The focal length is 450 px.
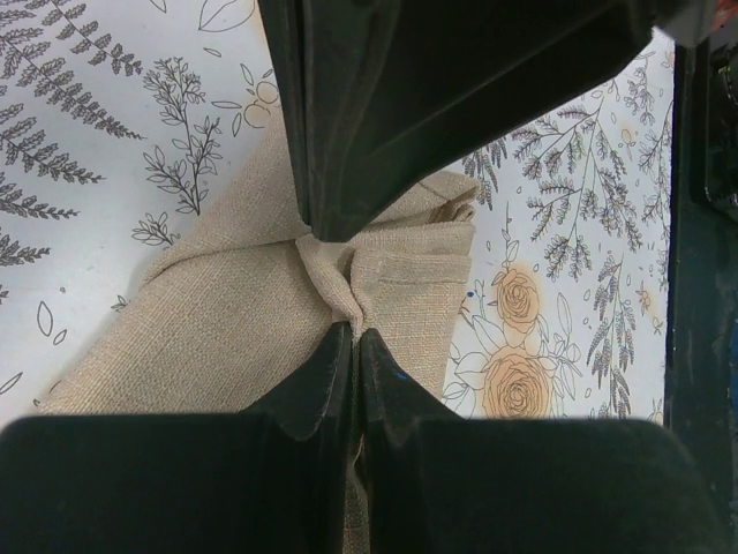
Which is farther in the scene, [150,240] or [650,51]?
[650,51]

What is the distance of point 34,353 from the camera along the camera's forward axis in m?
0.119

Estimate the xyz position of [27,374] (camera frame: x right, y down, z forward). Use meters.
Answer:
(-0.088, 0.025, 0.118)

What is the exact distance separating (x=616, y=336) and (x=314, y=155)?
0.208 m

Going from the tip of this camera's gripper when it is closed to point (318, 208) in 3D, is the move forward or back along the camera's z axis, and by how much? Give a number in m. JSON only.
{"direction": "back", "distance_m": 0.047}

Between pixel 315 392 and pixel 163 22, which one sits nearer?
pixel 315 392

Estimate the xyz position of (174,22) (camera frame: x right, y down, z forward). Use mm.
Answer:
(-62, -86, 149)

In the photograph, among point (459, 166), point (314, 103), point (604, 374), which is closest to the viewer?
point (314, 103)

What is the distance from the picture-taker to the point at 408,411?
7.8 cm

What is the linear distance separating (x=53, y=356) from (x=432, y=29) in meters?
0.122

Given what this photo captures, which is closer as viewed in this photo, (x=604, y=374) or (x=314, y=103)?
(x=314, y=103)

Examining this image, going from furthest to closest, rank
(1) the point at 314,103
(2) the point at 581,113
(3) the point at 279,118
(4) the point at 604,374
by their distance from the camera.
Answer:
(2) the point at 581,113 > (4) the point at 604,374 > (3) the point at 279,118 > (1) the point at 314,103

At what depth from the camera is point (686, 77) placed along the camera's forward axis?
12.14 inches

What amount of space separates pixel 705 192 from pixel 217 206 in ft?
1.005

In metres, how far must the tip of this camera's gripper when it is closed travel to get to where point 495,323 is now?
0.075

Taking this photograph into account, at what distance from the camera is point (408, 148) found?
10.0cm

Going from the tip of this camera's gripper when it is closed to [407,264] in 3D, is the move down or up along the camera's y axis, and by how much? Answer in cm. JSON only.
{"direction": "up", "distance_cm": 2.3}

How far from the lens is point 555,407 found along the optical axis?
0.203 metres

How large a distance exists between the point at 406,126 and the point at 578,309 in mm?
171

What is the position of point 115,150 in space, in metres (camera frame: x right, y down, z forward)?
(-0.074, -0.039, 0.135)

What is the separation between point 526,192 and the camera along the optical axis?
0.707 ft

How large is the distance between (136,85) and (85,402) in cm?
9.6

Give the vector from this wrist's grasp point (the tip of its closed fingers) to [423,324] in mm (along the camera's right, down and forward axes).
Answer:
(24, -2, 12)

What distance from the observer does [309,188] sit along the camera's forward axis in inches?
3.96

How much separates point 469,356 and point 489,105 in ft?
0.373

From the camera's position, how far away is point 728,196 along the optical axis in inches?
11.74

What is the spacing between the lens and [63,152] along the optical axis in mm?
129
